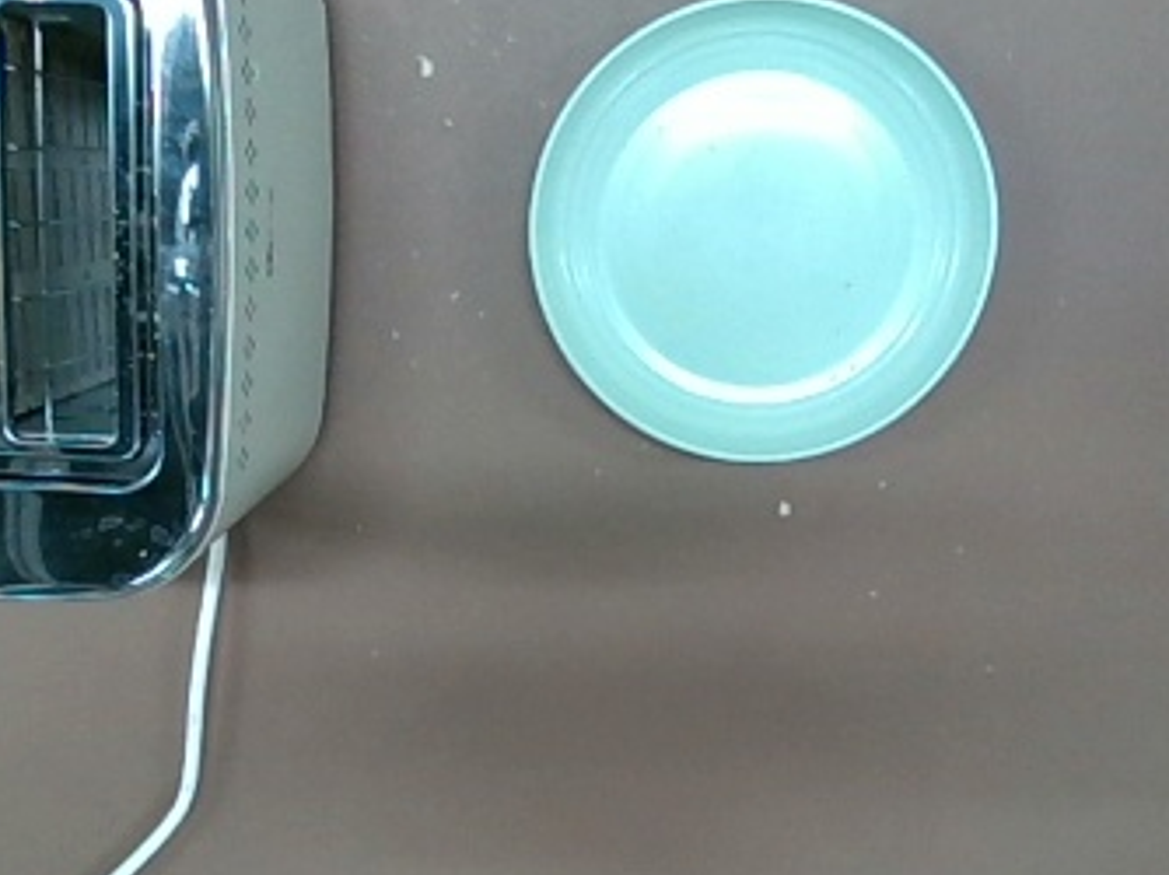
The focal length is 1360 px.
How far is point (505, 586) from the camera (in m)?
0.634
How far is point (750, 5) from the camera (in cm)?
56.3
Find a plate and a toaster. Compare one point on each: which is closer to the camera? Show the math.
Plate: pixel (764, 229), depth ≈ 59.4 cm
Toaster: pixel (127, 36), depth ≈ 41.5 cm
Compare the depths: 41.5 < 59.4
Closer: toaster
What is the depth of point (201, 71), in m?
0.419
